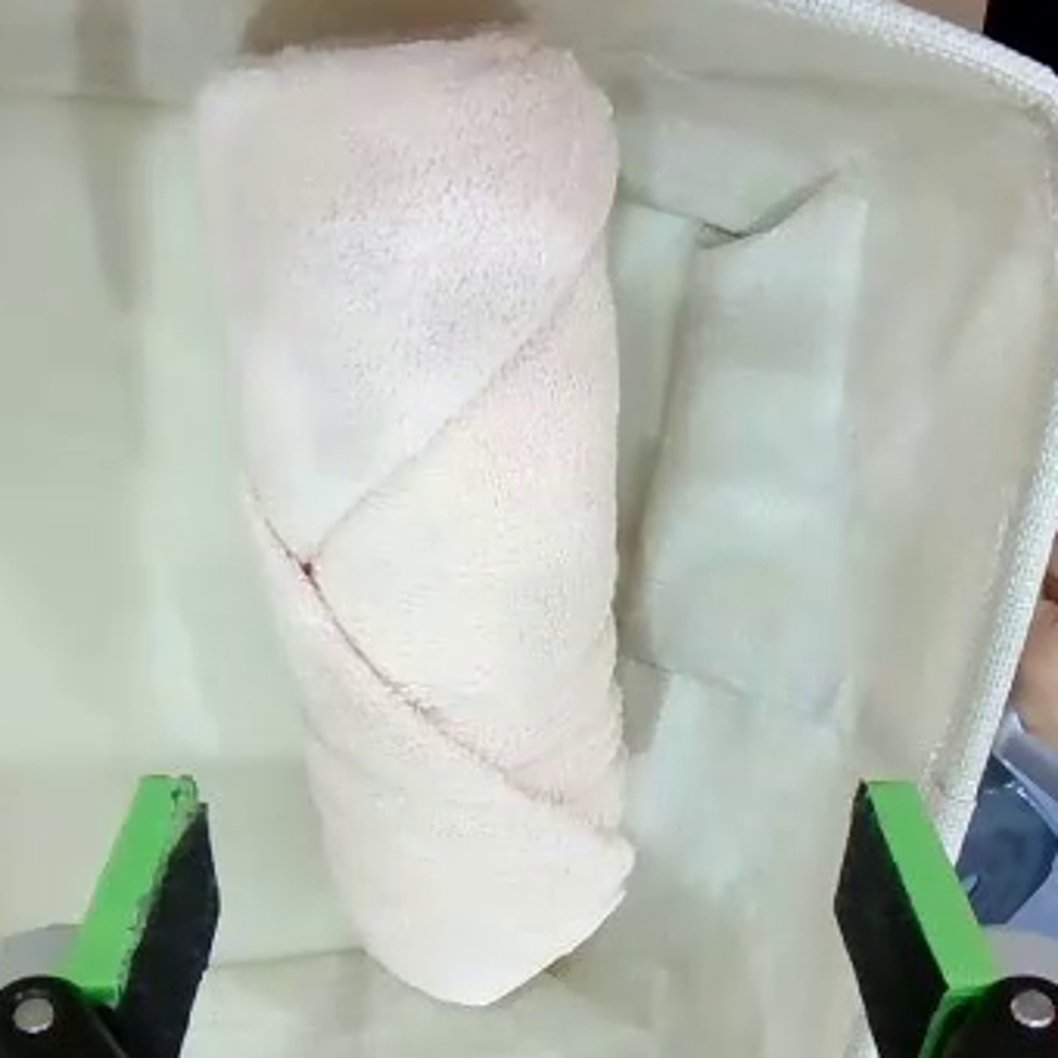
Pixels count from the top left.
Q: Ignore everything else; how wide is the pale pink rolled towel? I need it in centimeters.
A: about 6.9 cm
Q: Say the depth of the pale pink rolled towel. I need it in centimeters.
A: about 20.7 cm
